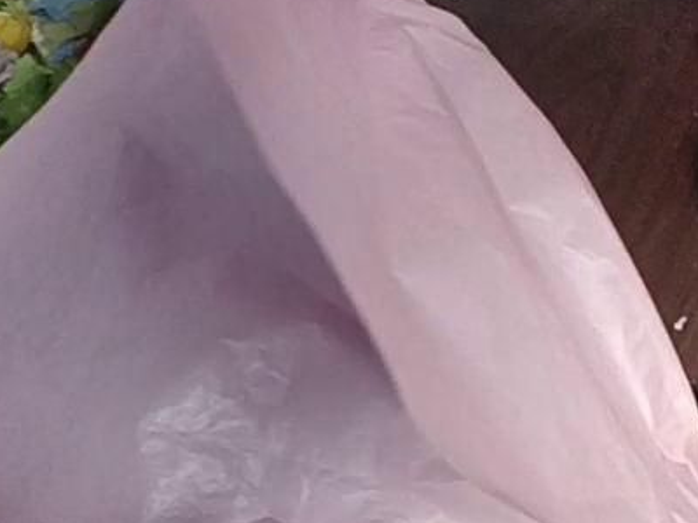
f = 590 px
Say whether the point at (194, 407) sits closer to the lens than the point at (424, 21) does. Yes.
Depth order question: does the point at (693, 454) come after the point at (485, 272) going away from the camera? Yes.
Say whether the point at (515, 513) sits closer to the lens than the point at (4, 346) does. Yes.
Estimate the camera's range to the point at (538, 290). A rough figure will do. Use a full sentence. From where the picture was taken, the point at (538, 290) is about 161mm away.
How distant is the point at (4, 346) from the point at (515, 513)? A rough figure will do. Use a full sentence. The direct distance between the point at (515, 513) and the point at (4, 346) works out to 174mm.
